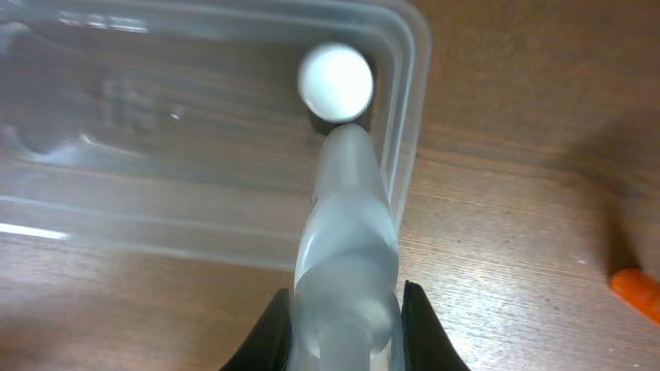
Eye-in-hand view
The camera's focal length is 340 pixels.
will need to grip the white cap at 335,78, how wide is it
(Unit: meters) About 0.031 meters
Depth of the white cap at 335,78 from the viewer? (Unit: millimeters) About 136 millimeters
